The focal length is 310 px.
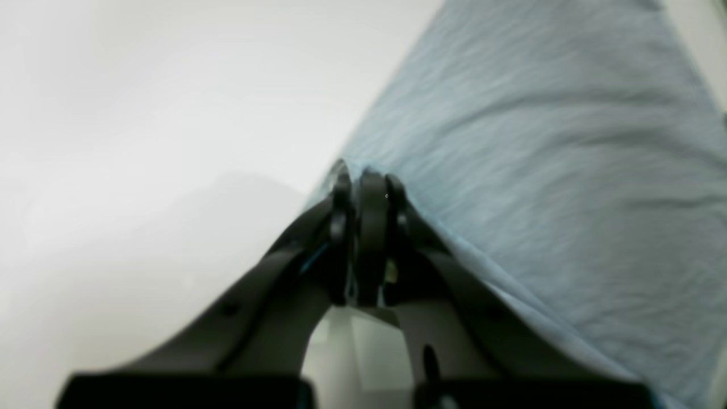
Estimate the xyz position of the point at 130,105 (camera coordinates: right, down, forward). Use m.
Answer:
(-0.120, -0.051, 0.153)

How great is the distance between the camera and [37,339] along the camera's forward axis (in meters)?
0.142

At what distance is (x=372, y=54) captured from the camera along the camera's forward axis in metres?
0.202

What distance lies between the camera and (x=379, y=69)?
20.4 centimetres

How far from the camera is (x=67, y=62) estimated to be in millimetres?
143

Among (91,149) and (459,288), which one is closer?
(459,288)

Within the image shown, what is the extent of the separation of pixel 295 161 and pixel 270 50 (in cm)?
6.5

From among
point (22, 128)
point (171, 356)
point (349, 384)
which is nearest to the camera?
point (171, 356)

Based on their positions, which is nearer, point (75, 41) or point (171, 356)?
point (171, 356)

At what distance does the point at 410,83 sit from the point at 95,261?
206mm

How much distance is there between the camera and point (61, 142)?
143 mm

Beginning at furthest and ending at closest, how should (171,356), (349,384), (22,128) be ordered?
(349,384) > (22,128) > (171,356)

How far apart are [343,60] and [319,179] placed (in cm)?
7.7

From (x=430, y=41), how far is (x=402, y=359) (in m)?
0.222

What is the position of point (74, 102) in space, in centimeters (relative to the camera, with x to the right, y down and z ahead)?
(-14.0, -5.0, 14.4)

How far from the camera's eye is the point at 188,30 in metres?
0.162

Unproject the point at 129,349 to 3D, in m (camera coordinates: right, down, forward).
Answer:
(-0.123, 0.072, 0.156)

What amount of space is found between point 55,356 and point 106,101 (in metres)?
0.125

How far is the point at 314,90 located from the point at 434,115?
85 mm

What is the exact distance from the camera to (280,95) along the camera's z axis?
181mm

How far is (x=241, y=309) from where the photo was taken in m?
0.062

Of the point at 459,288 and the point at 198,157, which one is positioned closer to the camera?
the point at 459,288

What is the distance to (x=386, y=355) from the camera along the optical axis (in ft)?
0.669
